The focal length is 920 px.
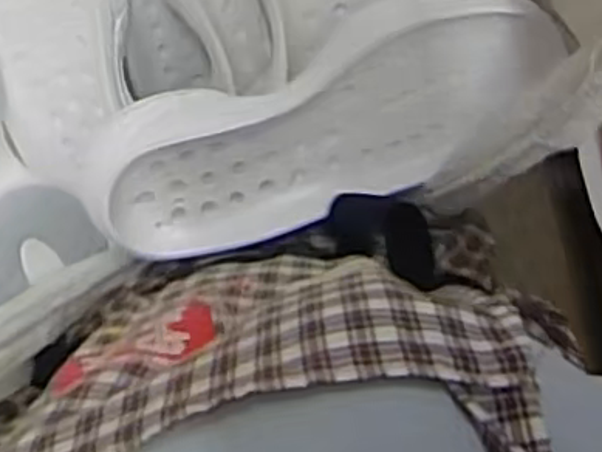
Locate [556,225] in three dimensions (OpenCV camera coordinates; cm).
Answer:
(41.1, -0.2, 147.0)

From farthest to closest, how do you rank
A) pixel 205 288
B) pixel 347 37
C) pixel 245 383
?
pixel 347 37 > pixel 205 288 > pixel 245 383

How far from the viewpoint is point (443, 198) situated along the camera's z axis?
0.512 metres

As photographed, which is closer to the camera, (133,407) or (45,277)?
(133,407)

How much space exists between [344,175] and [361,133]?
0.026 metres

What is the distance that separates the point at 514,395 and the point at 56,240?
13.84 inches

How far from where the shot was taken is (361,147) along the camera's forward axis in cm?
51.2

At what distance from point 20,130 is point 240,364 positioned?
1.030 feet

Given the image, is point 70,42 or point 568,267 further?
point 568,267

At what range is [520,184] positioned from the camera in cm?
148.2

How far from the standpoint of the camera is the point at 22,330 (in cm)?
48.1

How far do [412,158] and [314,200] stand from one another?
62 mm

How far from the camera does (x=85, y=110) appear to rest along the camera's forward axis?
553mm

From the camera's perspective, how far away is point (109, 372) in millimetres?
347

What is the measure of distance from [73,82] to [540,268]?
3.688ft

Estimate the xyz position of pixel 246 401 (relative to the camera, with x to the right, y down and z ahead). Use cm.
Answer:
(-1.6, 5.0, 27.5)

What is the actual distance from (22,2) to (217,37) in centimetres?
11.1

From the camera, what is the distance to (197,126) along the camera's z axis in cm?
49.8

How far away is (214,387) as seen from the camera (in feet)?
0.944

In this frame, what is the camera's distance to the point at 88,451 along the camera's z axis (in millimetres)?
286

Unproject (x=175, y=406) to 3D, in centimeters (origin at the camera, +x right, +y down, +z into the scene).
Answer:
(-3.8, 5.4, 28.6)

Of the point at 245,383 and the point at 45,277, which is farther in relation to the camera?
the point at 45,277

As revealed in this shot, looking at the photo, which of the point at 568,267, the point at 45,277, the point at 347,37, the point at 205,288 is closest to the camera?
the point at 205,288
